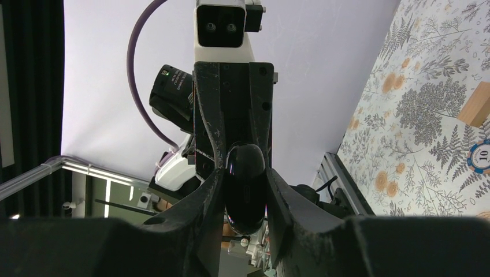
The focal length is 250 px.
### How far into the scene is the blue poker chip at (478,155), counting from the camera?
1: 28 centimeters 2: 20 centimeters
1: 28 centimeters

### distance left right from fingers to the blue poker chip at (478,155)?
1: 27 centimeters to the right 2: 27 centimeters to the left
1: 27 centimeters to the right

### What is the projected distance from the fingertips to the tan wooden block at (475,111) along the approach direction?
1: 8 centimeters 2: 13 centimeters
2: 13 centimeters

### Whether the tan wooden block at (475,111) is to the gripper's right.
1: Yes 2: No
1: Yes

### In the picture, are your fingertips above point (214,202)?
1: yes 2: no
1: yes

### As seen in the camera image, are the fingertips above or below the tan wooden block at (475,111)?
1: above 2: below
2: below

